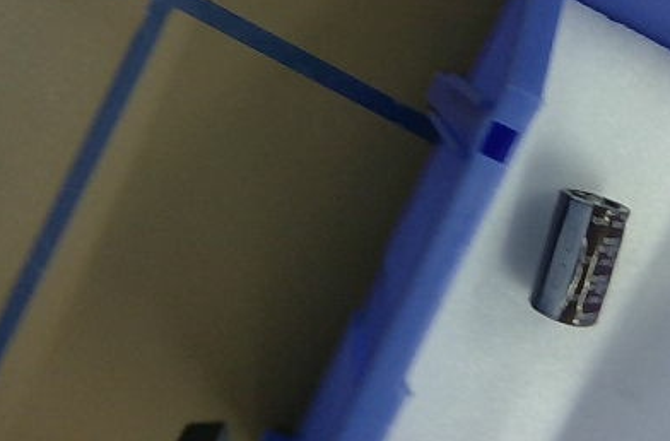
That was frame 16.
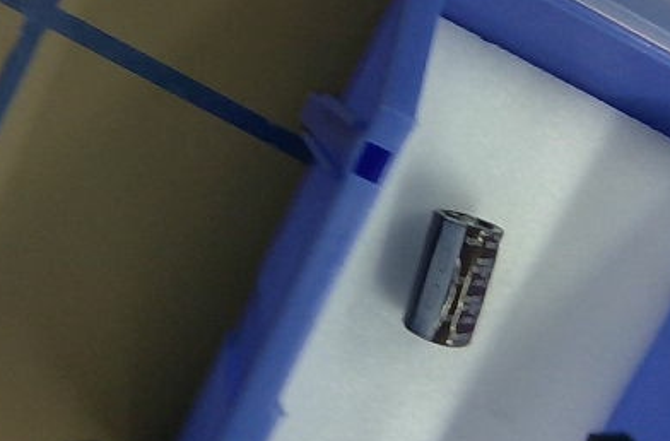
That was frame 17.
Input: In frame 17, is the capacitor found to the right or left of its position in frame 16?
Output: left
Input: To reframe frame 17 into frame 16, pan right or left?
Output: left
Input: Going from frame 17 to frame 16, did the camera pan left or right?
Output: left
